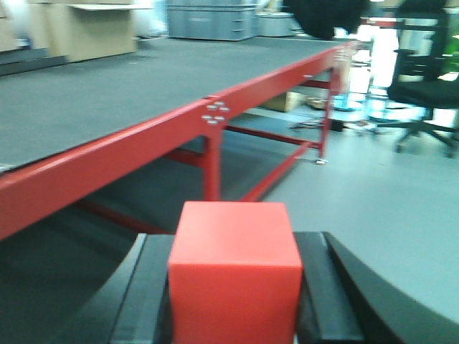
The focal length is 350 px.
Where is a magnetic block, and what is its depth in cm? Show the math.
Position in the image: (237, 268)
Endpoints: (168, 273), (301, 273)
Size in the image = 301 − 168 = 133 px
Actual size ≈ 3.5 cm
Depth = focal length × actual size ÷ size in the image = 350 × 3.5 ÷ 133 = 9.2 cm
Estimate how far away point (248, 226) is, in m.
0.10
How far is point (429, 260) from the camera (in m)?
1.76
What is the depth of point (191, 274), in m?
0.09
